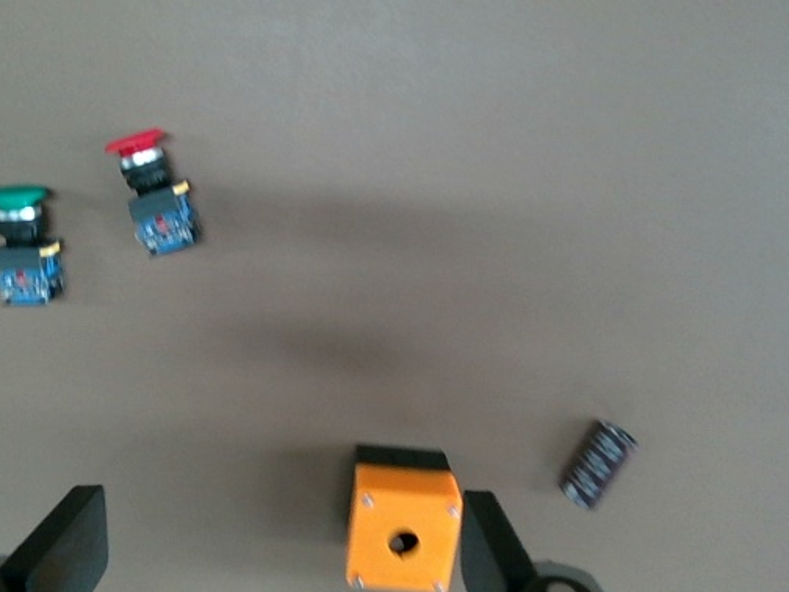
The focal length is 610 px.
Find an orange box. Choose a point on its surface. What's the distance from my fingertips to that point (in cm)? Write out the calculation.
Where the fingertips would meet: pixel (289, 505), depth ≈ 16.4 cm
Orange box: pixel (407, 508), depth ≈ 41.4 cm
Forward = object depth − fingertip depth = 41.4 − 16.4 = 25.0 cm
Right of the fingertips ≈ 6.4 cm
Down from the fingertips ≈ 9.4 cm
Total distance = √(forward² + right² + down²) = √(25.0² + 6.4² + 9.4²) = 27.5 cm
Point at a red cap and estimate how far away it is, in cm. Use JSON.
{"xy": [135, 141], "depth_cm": 37.7}
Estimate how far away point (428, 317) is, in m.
0.44
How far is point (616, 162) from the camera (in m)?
0.41
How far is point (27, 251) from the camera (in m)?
0.40
